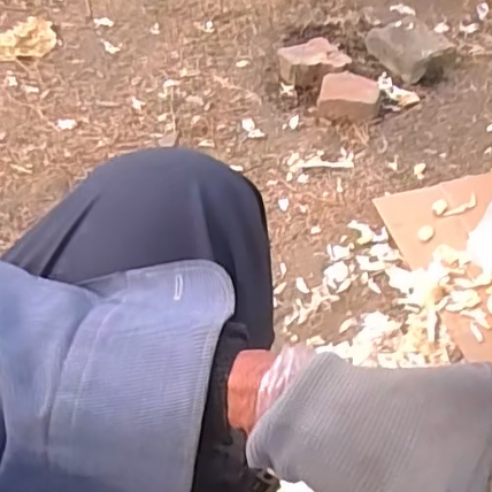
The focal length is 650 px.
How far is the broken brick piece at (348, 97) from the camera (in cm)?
128.4
